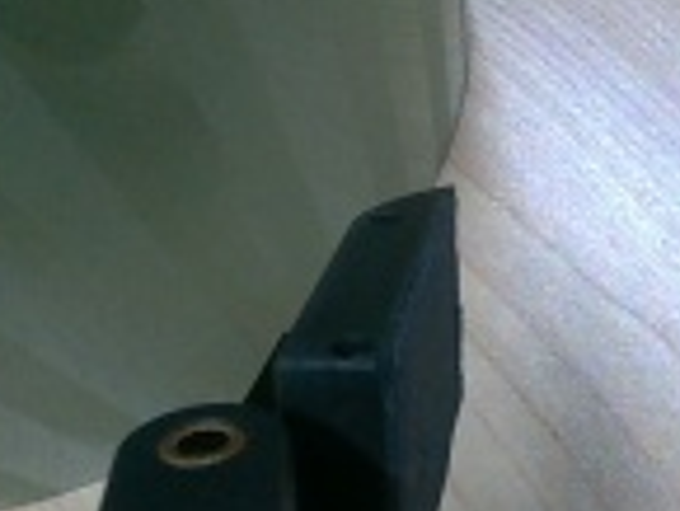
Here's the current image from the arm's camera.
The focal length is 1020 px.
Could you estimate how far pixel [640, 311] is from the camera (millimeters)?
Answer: 151
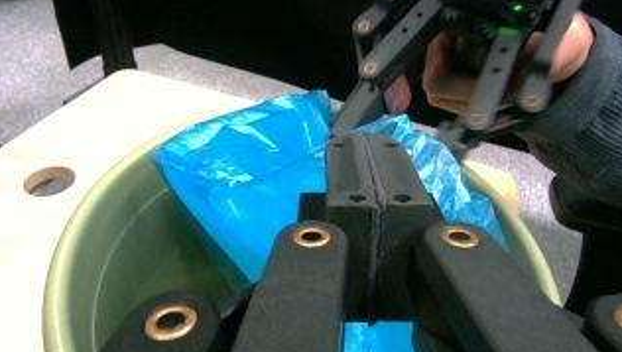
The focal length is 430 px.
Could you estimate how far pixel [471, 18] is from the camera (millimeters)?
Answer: 188
